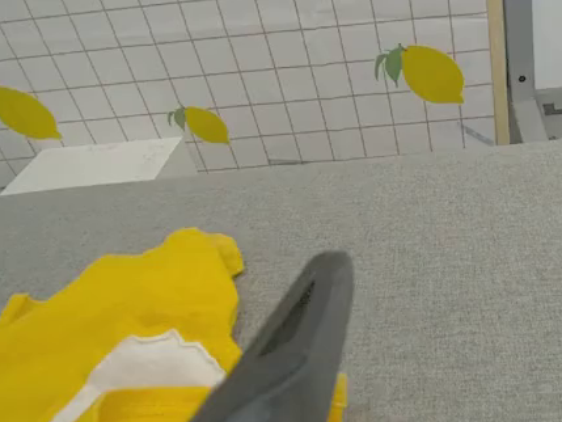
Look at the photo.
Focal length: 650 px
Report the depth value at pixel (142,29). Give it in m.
I'd estimate 0.904 metres.
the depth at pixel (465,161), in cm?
Depth: 38.7 centimetres.
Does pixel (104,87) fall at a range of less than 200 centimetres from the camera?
yes
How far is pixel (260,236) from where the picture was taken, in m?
Roughly 0.358 metres from the viewpoint.
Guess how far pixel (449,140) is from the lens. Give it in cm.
Somewhere near 89.0 centimetres.
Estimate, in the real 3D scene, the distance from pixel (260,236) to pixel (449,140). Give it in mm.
It comes to 596 millimetres.
